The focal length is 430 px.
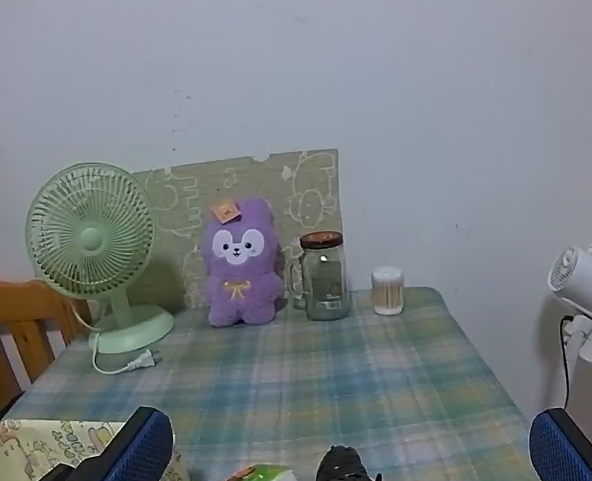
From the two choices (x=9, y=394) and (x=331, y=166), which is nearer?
(x=331, y=166)

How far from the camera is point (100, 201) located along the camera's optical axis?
61.0 centimetres

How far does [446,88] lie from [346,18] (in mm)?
231

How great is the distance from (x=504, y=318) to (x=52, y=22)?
3.838 ft

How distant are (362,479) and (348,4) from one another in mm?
754

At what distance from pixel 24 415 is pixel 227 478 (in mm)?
365

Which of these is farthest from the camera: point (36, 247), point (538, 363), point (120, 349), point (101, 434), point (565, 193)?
point (538, 363)

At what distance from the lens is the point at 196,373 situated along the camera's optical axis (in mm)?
597

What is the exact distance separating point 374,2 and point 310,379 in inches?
26.08

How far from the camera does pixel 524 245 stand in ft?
2.649

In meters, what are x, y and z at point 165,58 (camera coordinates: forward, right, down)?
(0.741, -0.253, -0.347)

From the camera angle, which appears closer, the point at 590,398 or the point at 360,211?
the point at 360,211

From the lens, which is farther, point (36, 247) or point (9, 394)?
point (9, 394)

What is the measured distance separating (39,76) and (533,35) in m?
1.013

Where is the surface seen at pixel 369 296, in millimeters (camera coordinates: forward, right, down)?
(812, 141, 107)

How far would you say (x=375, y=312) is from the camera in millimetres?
731

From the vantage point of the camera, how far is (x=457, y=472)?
1.132ft

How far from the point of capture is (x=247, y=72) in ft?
2.452

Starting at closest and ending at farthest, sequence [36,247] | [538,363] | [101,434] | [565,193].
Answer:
[101,434] < [36,247] < [565,193] < [538,363]

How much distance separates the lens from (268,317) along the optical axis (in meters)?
0.748

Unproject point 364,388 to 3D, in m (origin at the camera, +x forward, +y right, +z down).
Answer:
(0.513, 0.084, 0.186)

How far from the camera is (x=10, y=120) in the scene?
2.501 feet

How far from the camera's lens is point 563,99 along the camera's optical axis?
0.731 meters
